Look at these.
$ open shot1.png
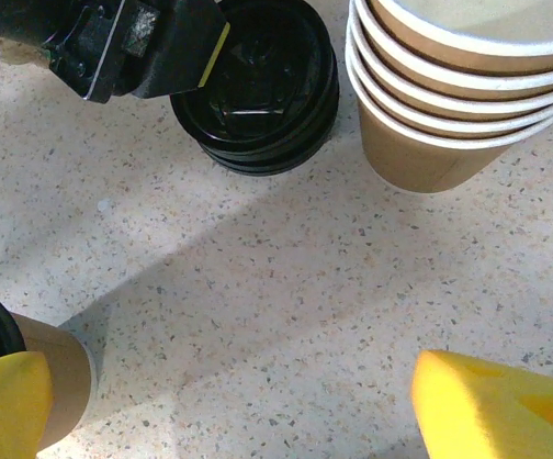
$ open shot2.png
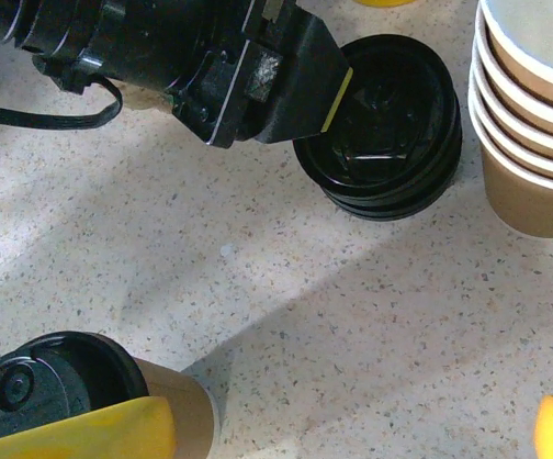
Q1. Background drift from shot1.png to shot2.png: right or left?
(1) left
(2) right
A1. (2) right

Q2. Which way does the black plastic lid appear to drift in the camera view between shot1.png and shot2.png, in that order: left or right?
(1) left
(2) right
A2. (2) right

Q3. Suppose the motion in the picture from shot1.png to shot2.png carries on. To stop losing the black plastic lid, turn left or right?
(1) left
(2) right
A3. (2) right

